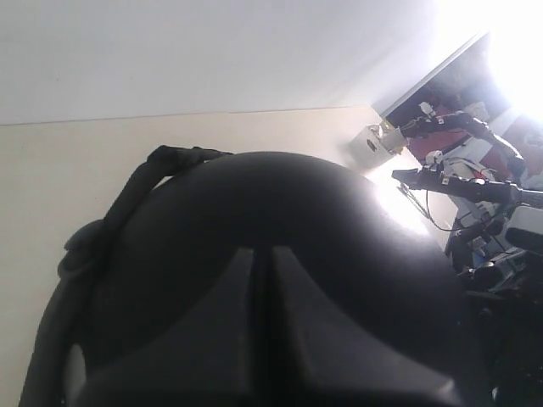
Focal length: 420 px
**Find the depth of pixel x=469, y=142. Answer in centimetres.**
Approx. 289.7 centimetres.

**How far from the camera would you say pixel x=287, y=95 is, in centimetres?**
Approx. 112.5 centimetres.

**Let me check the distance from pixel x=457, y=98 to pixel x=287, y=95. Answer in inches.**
Approx. 117.4 inches.

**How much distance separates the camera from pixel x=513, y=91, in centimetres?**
Approx. 299.7 centimetres.

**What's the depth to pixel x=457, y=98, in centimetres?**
Approx. 361.4 centimetres.

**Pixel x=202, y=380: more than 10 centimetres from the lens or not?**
No.

